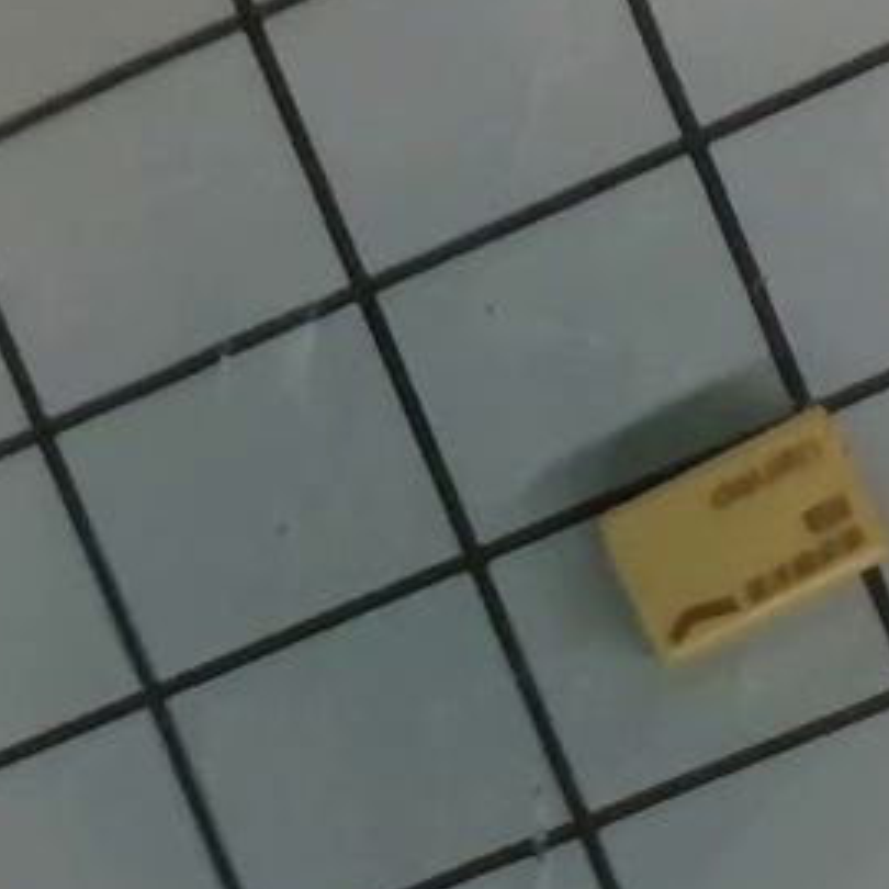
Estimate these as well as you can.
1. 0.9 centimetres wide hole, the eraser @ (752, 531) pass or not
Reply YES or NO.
NO.
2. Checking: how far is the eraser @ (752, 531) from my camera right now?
Approximately 26.8 centimetres.
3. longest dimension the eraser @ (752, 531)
Approximately 3.4 centimetres.
